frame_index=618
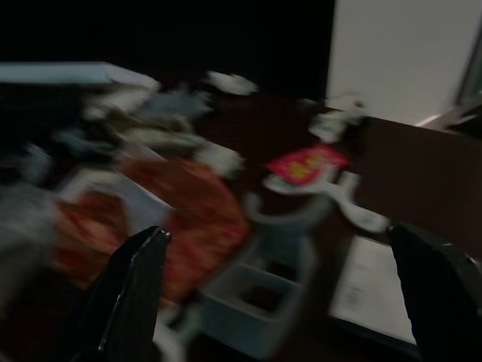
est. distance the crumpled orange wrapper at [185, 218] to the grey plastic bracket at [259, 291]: 0.069 m.
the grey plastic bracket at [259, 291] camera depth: 0.253 m.
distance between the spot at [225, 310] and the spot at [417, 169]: 0.242 m.
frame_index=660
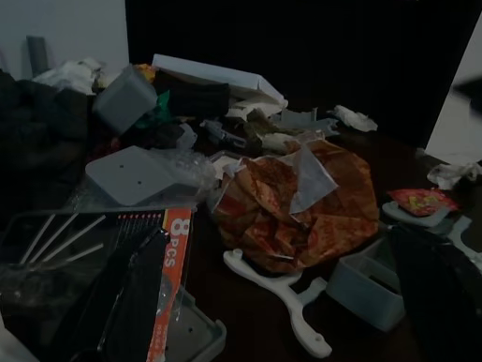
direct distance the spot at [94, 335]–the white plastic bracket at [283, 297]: 0.236 m.
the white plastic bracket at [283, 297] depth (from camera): 0.287 m.
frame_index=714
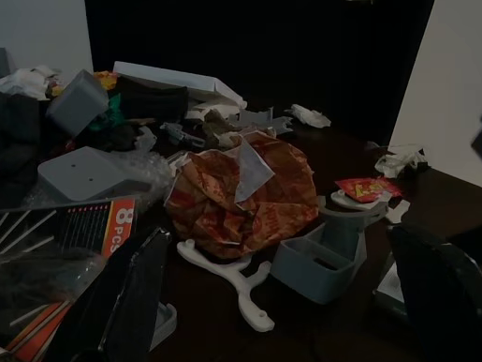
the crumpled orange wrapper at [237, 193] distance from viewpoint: 0.314 m.
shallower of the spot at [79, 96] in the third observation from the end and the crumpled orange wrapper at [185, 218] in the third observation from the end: The crumpled orange wrapper at [185, 218] in the third observation from the end.
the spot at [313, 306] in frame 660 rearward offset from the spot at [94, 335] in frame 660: 0.214 m.
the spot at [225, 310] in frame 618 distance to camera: 0.222 m.
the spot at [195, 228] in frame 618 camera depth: 0.250 m.
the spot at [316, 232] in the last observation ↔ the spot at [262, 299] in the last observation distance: 0.084 m.
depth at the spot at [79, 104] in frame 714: 0.352 m.
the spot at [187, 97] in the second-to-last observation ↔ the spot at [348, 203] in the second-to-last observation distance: 0.291 m.
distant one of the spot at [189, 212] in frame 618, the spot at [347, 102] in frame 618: The spot at [347, 102] in frame 618.
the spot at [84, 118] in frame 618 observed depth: 0.450 m.
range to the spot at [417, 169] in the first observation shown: 0.364 m.
